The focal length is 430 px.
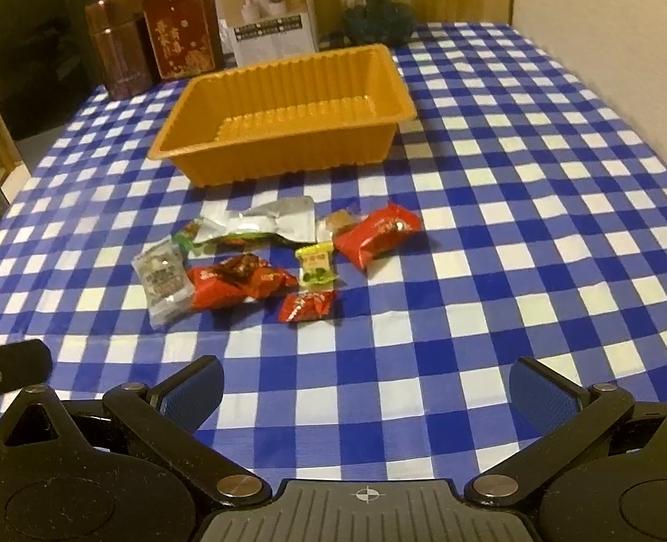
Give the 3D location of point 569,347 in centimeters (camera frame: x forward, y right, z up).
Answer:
(27.7, 16.7, -5.7)

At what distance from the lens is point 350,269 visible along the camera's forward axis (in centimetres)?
35.7

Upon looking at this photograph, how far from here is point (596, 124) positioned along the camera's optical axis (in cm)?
46.1

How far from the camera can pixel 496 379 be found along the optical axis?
272 millimetres

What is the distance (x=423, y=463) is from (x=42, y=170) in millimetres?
657

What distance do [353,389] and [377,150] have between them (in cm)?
25.6

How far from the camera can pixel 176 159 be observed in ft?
1.390

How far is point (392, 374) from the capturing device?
28.8 cm

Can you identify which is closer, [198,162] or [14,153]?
[198,162]

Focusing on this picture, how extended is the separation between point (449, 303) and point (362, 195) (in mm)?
152

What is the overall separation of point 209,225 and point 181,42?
0.458 metres

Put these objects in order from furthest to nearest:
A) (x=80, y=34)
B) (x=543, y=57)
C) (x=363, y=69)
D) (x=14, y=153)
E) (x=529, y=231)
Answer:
(x=14, y=153)
(x=80, y=34)
(x=543, y=57)
(x=363, y=69)
(x=529, y=231)

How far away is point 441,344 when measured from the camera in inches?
11.70

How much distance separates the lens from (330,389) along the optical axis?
287mm

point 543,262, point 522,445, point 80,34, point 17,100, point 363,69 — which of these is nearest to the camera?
point 522,445

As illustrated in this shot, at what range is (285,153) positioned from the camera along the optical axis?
43.2cm

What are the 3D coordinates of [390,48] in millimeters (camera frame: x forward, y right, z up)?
(680, 93, 384)

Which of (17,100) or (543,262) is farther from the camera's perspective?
(17,100)

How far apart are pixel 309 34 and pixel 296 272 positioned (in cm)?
46.1

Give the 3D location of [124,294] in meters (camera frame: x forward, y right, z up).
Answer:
(0.372, -0.194, -0.023)

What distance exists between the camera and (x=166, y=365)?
0.316 meters

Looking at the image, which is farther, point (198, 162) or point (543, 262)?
point (198, 162)

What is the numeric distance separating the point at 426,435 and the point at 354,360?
74mm
